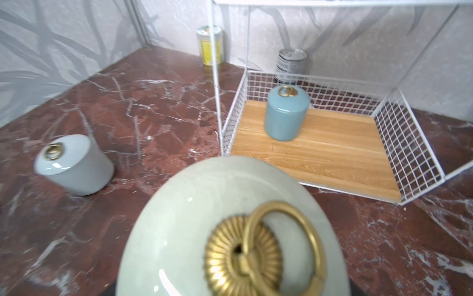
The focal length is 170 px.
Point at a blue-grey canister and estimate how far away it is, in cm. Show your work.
Pixel: (288, 99)
Edge pixels: (266, 109), (305, 115)
Size in the image = √((305 - 266)² + (115 - 109)²) = 39 px
True size ≈ 6.7 cm
Depth = focal length · true size / size in the image = 170 · 6.7 / 39 = 29.2 cm
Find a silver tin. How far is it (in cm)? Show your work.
Pixel: (293, 58)
Edge pixels: (276, 63), (304, 68)
Size in the image = √((304 - 276)² + (68 - 63)²) = 28 px
True size ≈ 7.7 cm
Depth = focal length · true size / size in the image = 170 · 7.7 / 28 = 46.8 cm
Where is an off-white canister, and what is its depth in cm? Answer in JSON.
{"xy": [71, 161], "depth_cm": 24.9}
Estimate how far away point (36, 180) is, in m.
0.327
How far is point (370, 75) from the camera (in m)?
0.434
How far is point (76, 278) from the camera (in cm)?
23.1
